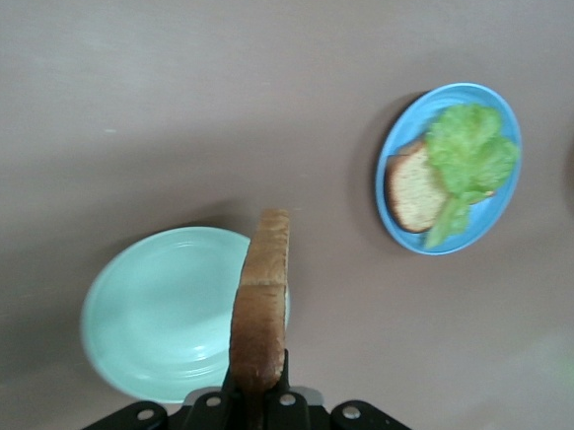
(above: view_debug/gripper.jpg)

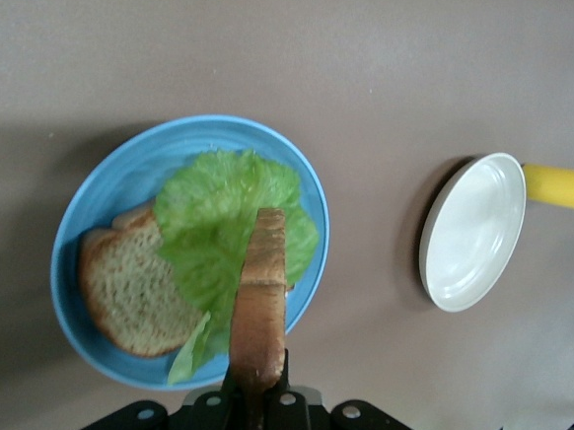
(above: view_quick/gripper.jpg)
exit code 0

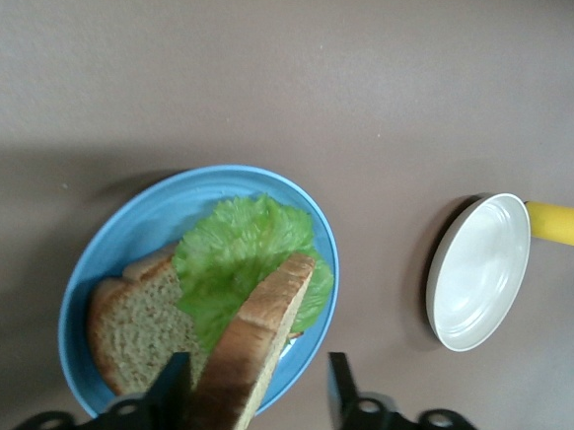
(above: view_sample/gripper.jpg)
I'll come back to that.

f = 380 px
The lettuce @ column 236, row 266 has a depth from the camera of 251 millimeters.
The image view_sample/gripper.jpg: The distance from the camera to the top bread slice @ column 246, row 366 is 136 millimeters.
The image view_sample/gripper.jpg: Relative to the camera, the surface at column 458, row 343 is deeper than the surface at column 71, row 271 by 241 millimeters.
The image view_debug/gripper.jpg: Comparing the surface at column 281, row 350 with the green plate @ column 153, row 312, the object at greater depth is the green plate @ column 153, row 312.
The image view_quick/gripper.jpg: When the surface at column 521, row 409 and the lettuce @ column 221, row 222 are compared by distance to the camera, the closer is the lettuce @ column 221, row 222.
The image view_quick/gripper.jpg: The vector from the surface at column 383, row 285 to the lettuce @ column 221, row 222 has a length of 240 millimeters.
